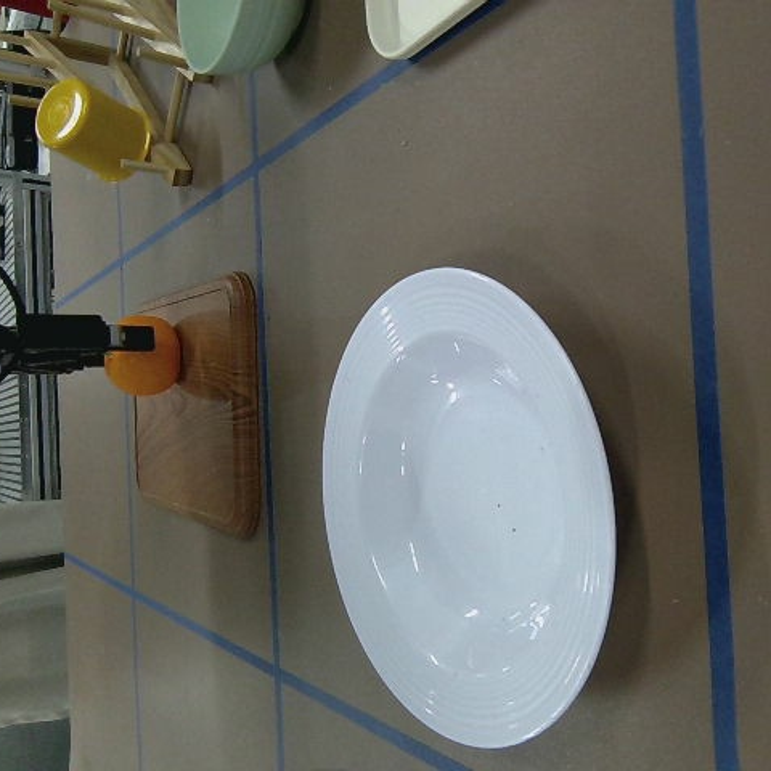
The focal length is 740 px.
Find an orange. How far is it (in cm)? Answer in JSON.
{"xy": [142, 373], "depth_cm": 66.9}
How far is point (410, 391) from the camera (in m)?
0.40
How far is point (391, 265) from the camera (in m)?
0.45
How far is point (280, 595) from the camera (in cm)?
57.6
